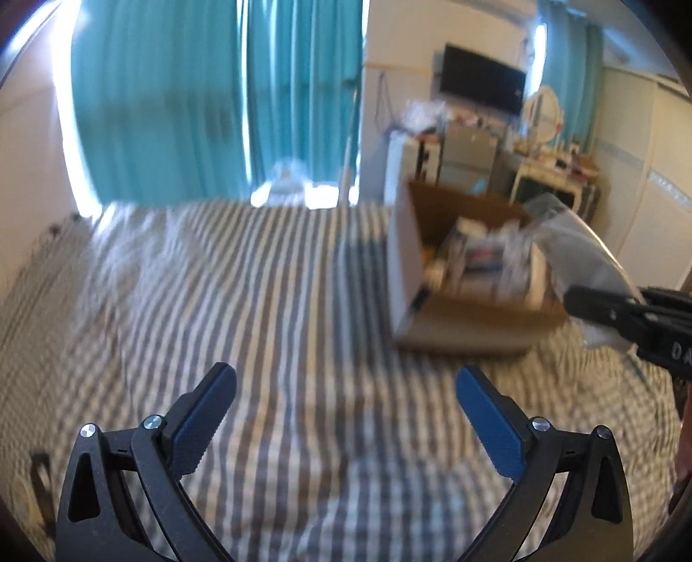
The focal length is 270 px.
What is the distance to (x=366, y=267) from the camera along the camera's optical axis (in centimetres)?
34.2

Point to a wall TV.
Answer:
[480, 78]

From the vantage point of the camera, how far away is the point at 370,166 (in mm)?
1890

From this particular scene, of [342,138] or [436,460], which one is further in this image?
[342,138]

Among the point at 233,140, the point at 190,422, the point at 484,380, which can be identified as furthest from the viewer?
the point at 233,140

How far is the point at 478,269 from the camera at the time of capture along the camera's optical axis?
0.260 meters

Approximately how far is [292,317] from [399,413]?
0.502ft

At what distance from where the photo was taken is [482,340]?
0.249 metres

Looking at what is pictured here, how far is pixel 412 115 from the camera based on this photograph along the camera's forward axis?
4.681 ft

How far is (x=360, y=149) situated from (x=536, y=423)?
207.5 cm

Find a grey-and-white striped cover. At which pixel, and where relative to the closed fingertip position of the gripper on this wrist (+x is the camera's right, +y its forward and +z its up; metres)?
[260, 303], offset (-0.100, 0.179, 0.021)

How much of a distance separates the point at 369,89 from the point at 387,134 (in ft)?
1.229

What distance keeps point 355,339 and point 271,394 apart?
10.0 cm

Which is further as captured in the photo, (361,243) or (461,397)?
(361,243)

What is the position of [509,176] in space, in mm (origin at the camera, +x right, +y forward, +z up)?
(1210, 1543, 841)

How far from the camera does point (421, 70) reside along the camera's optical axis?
1351 mm

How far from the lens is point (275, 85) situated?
1.497m

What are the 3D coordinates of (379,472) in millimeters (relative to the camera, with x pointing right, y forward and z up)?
(30, 186, -152)

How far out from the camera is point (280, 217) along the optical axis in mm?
434
